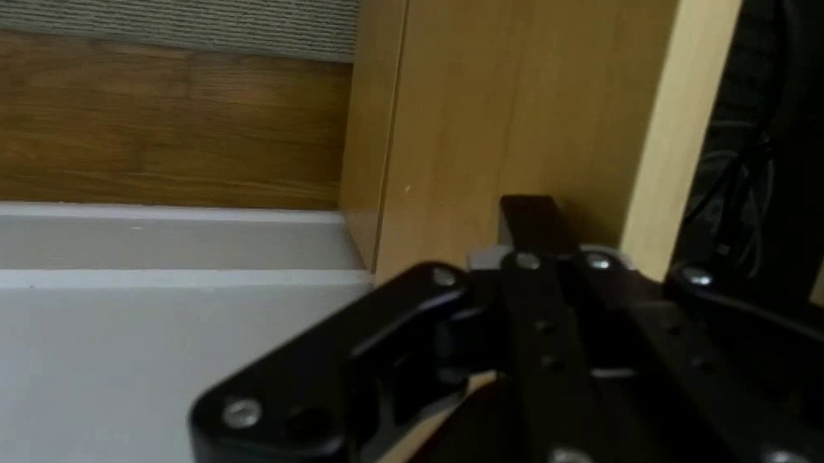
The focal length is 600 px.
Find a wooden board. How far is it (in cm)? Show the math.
Location: (33, 116)
Opposite edges: (112, 202), (117, 44)
Size in the image = sqrt((117 - 112)**2 + (202 - 44)**2) = 158 px
True size ~ 20.3 cm
Depth = focal length * true size / size in the image = 600 * 20.3 / 158 = 77.1 cm
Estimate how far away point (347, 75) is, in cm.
81.5
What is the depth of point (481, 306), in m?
0.121
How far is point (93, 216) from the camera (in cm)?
74.9
